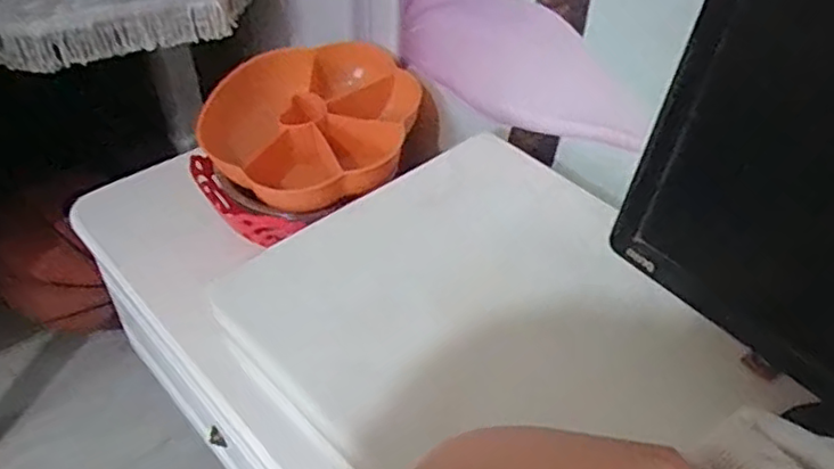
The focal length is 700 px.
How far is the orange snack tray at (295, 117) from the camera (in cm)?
74.8
